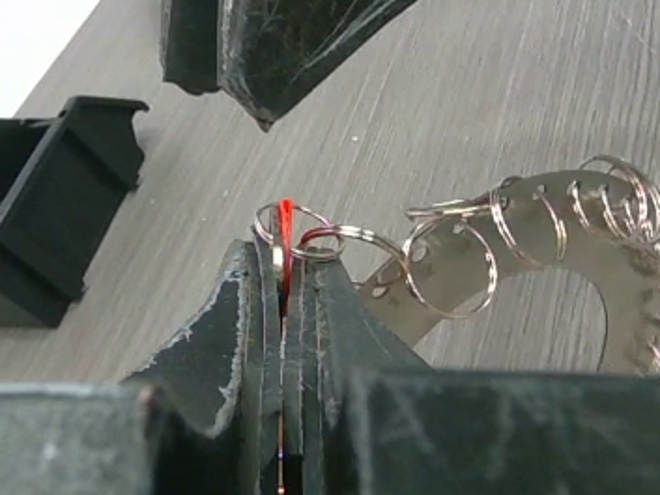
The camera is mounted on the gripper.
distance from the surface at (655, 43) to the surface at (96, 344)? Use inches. 13.8
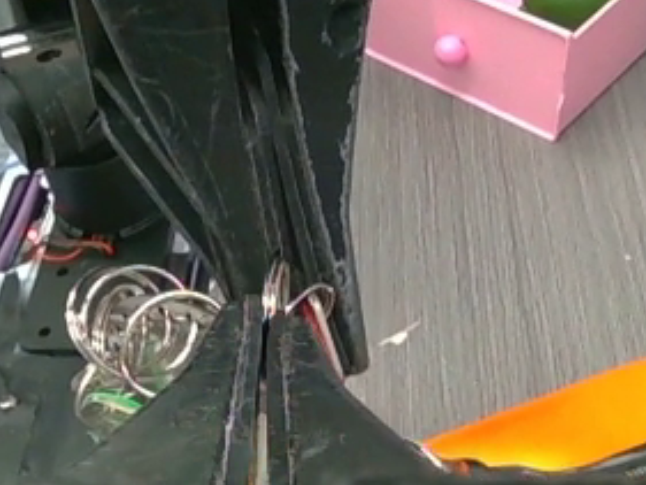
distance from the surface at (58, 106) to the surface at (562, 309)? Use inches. 10.1
